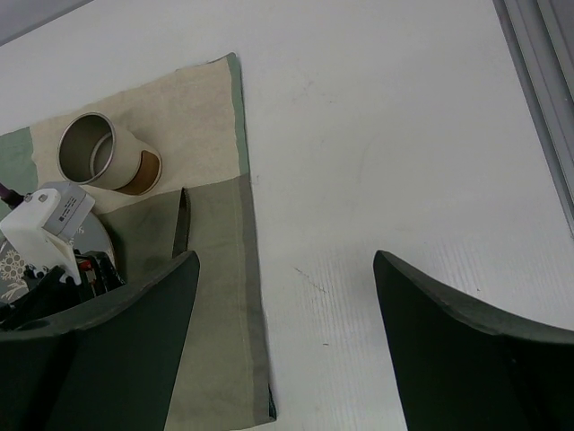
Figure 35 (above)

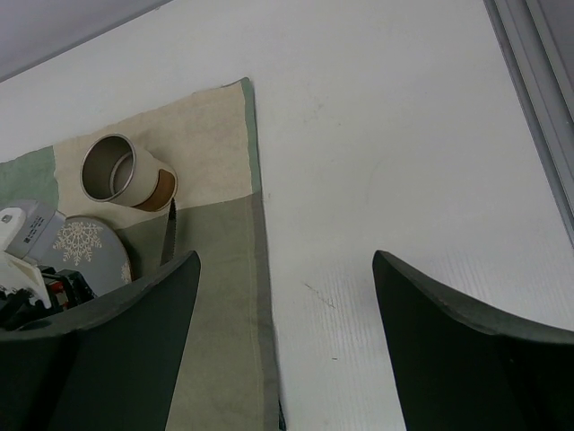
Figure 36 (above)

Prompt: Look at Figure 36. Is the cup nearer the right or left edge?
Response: Left.

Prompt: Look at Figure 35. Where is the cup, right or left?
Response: Left.

